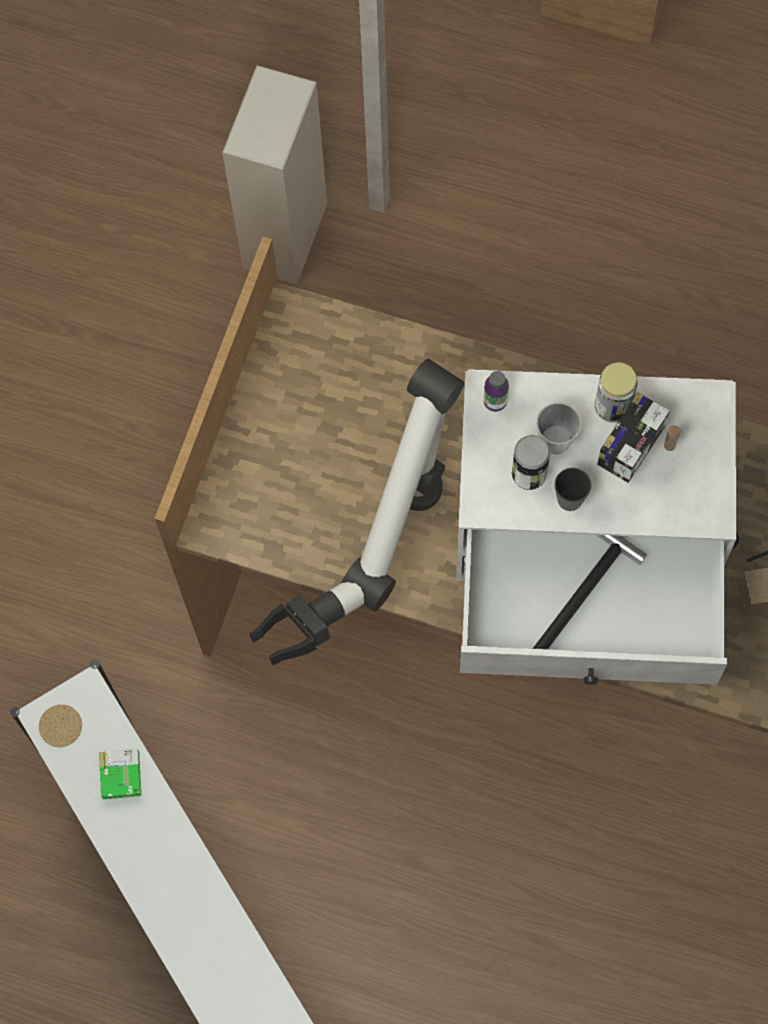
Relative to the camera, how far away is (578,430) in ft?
13.10

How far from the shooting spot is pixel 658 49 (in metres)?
5.66

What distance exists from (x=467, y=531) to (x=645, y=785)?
3.972 ft

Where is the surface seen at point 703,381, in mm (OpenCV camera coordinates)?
(608, -248, 4112)

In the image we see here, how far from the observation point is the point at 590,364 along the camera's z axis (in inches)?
211.24

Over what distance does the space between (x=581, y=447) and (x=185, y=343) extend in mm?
1616

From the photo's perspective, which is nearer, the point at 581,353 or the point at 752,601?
the point at 752,601

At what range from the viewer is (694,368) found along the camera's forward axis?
5358 millimetres

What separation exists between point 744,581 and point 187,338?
5.769 ft

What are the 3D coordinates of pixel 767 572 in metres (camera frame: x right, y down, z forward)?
(0.754, 0.119, 4.246)

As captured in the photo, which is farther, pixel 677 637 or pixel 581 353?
pixel 581 353

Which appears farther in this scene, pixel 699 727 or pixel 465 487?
pixel 699 727

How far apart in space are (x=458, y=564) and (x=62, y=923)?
139.9 cm

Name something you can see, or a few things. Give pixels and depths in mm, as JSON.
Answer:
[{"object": "can", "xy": [530, 462], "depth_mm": 3934}, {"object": "cup", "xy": [572, 488], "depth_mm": 4041}]

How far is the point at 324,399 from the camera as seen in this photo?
14.669 ft

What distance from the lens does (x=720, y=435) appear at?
4.08 metres

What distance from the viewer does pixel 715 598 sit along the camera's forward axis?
407.6 cm

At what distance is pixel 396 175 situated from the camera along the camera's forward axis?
5.55m
